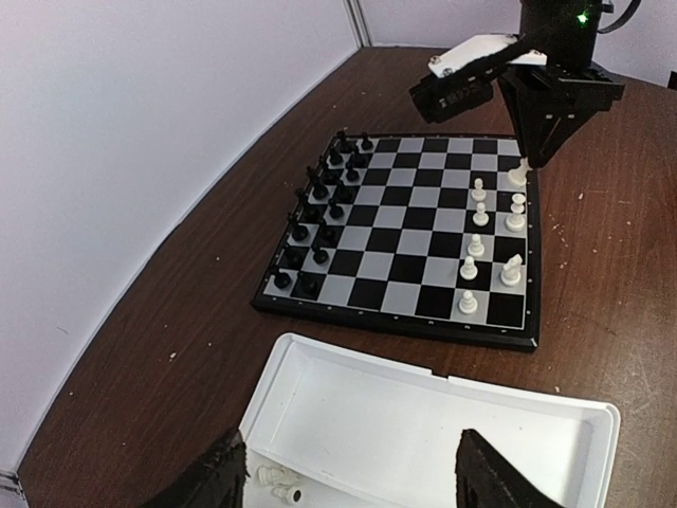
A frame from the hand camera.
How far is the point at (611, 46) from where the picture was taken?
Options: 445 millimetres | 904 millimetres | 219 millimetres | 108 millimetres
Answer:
445 millimetres
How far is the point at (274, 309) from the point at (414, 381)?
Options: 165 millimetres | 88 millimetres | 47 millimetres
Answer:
165 millimetres
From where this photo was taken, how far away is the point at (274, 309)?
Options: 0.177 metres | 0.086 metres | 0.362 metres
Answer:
0.362 metres
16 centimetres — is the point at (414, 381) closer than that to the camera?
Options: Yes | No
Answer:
No
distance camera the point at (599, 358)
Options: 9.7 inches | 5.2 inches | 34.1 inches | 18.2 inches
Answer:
9.7 inches
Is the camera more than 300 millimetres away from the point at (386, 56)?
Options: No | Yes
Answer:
Yes
